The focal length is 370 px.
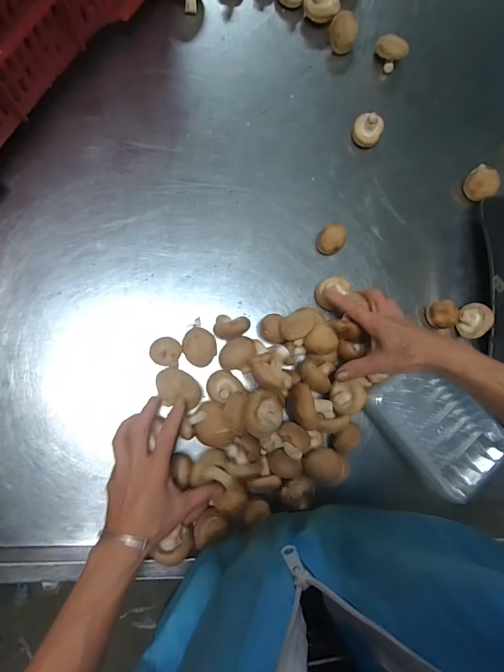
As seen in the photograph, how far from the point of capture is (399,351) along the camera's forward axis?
0.412m

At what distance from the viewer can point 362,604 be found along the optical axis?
23.1 centimetres

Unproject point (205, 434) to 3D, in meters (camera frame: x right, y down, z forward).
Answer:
(-0.058, 0.122, 0.460)

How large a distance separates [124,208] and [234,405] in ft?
0.988

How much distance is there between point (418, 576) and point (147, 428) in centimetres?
29.5

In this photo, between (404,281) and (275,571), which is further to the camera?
(404,281)

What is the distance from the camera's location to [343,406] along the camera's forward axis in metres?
0.453

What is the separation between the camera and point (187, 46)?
1.739 ft

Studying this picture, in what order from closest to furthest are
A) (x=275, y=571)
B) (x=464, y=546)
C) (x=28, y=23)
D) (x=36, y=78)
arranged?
1. (x=275, y=571)
2. (x=464, y=546)
3. (x=28, y=23)
4. (x=36, y=78)

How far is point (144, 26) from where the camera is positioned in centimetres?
52.6

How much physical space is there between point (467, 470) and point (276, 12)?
0.706 m

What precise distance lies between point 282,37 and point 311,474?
0.622 m

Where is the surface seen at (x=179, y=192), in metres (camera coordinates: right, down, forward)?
(-0.100, -0.197, 0.509)

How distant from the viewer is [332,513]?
360 millimetres

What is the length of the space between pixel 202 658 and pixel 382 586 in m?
0.120

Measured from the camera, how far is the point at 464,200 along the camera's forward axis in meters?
0.563

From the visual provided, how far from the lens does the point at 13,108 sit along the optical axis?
43.1 centimetres

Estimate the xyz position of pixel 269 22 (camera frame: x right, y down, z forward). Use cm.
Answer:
(2.6, -46.5, 55.1)

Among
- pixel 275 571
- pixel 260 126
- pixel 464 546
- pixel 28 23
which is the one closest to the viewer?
pixel 275 571

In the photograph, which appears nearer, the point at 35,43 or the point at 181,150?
the point at 35,43

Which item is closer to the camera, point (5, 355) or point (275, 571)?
point (275, 571)

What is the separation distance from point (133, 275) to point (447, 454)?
476 mm

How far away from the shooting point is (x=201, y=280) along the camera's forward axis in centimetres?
50.5
